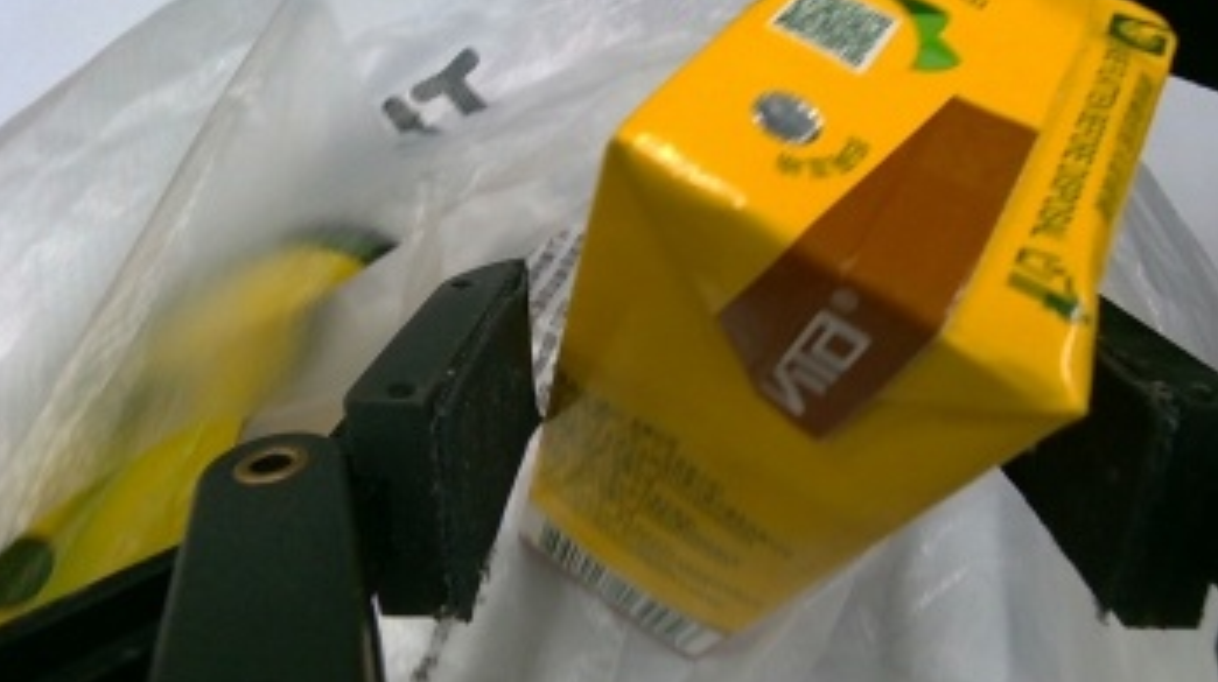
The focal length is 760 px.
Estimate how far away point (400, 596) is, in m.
0.074
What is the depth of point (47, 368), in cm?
12.8
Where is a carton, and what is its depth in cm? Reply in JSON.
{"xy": [866, 173], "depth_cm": 6.1}
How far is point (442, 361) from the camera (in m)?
0.076
